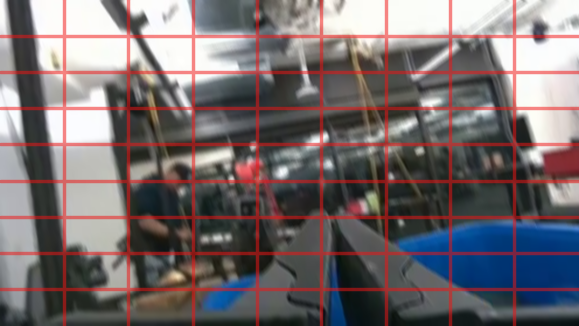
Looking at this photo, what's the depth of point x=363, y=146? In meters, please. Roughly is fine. Around 5.5 m.
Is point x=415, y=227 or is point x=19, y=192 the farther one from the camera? Point x=415, y=227.
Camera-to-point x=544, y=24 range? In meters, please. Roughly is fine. Around 5.0 m.
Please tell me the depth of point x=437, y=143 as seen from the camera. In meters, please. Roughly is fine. Around 5.5 m.
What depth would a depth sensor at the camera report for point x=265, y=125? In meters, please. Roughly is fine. Around 5.6 m.
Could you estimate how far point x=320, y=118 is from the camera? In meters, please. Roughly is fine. Around 5.6 m.
